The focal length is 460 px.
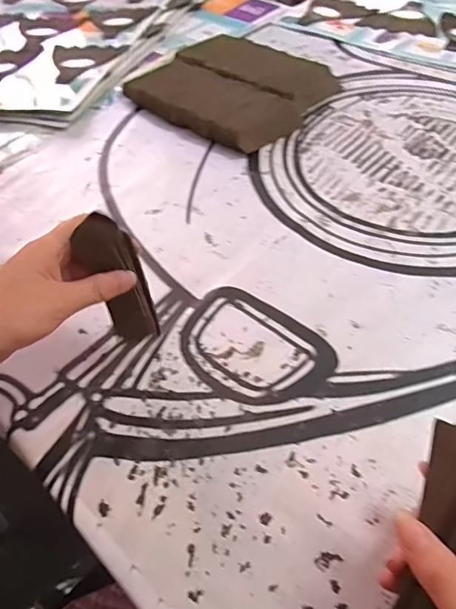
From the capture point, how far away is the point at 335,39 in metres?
0.718

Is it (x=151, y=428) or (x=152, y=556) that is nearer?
(x=152, y=556)

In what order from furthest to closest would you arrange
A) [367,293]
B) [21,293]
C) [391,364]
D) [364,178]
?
[364,178] → [367,293] → [391,364] → [21,293]

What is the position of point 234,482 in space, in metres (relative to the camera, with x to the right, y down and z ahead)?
(0.004, 0.123, 0.316)

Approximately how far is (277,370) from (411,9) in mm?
726

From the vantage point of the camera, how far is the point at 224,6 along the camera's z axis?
0.839 m

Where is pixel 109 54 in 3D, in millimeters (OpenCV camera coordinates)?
(-184, -390, 715)

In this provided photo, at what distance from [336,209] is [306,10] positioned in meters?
0.508

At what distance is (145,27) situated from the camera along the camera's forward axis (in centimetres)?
77.3

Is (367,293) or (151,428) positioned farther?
(367,293)

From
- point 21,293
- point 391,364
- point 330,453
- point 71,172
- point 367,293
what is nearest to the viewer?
point 21,293

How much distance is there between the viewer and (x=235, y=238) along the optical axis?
0.469m

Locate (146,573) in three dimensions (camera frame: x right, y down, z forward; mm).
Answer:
(-50, 166, 285)

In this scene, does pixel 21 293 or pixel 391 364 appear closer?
pixel 21 293

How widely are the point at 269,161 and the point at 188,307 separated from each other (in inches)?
8.98

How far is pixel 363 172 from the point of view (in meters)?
0.509

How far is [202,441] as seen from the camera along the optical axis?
337 millimetres

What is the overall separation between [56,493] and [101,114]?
0.509 metres

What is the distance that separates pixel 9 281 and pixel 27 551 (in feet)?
3.186

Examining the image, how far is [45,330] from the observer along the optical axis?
30.4 cm

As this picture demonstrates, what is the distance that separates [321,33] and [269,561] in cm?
75.2

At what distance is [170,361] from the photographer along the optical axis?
0.381 metres

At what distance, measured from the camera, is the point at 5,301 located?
0.285 meters
